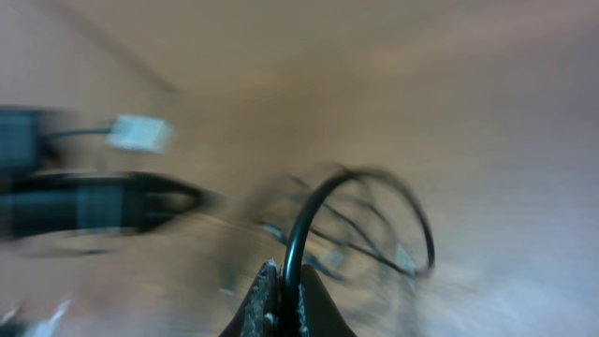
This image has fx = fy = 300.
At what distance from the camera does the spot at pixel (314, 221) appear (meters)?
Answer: 0.446 meters or so.
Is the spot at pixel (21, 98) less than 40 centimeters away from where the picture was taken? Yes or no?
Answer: no
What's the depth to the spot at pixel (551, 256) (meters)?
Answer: Roughly 0.273 meters.
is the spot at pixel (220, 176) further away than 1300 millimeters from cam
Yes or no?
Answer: no
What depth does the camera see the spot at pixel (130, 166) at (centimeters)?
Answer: It's roughly 96.3 centimeters from the lens.
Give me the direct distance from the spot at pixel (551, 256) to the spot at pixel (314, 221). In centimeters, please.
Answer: That's roughly 26.8 centimeters.
